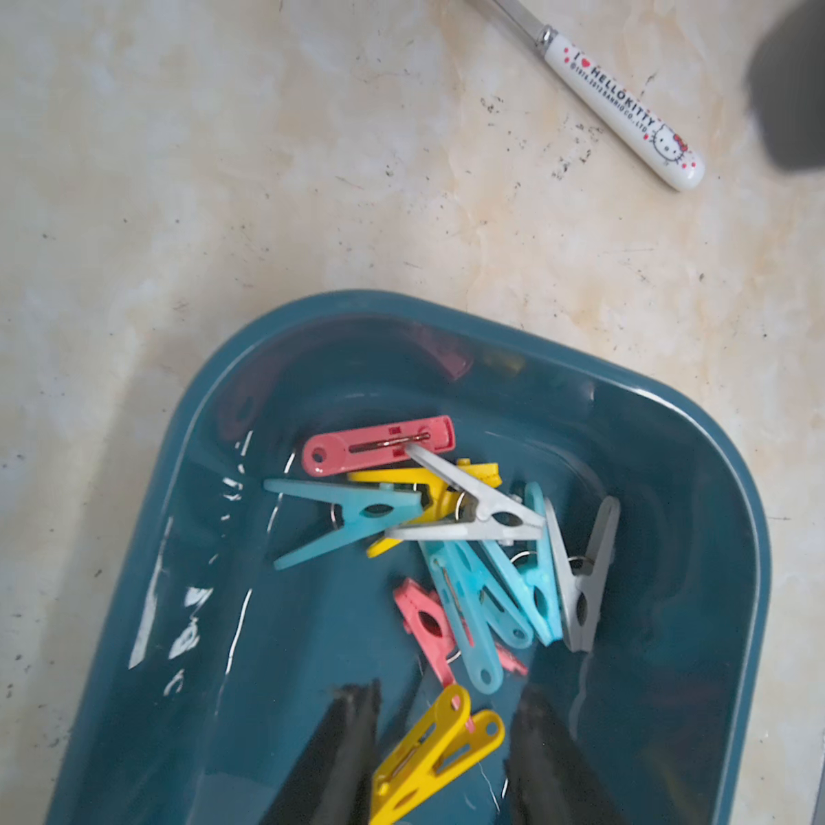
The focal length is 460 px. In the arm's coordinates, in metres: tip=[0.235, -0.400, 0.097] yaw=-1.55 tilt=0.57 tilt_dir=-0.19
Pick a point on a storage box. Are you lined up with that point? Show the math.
Storage box: at (679, 464)
Going straight down, the gripper lands at: (399, 604)
Offset right in the picture ≈ 0.082 m
Offset up in the picture ≈ 0.046 m
Picture right, in the arm's axes = (cos(yaw), sin(yaw)) = (cos(-1.55), sin(-1.55)) = (0.021, -1.000)
Picture up, in the arm's axes = (-sin(yaw), cos(yaw)) = (1.000, 0.021)
Move = offset right × picture right + offset up × picture up = 0.082 × (0.021, -1.000) + 0.046 × (1.000, 0.021) = (0.048, -0.081) m
Goal = tip + move = (0.235, -0.400) + (0.048, -0.081) = (0.283, -0.481) m
Distance to move = √(0.048² + (-0.081)²) = 0.094 m
Lined up (within 0.02 m)? 0.094 ≥ 0.02, so no
